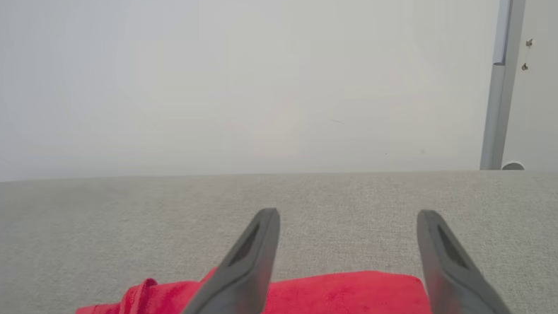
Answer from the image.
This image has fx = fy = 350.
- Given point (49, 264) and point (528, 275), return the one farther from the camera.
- Point (49, 264).
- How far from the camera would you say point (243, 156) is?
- Approximately 26.8 inches.
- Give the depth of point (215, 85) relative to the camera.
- Approximately 24.9 inches.
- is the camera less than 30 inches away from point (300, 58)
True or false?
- True.
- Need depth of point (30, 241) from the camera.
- Approximately 16.5 inches.
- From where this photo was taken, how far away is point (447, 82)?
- Approximately 20.8 inches.
